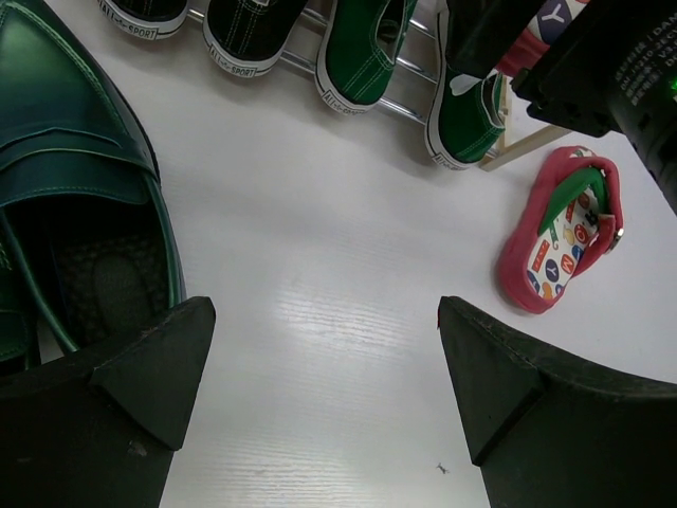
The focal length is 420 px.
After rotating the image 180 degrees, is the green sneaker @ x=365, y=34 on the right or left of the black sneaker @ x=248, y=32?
Left

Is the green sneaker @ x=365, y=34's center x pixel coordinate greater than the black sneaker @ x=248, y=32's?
Yes

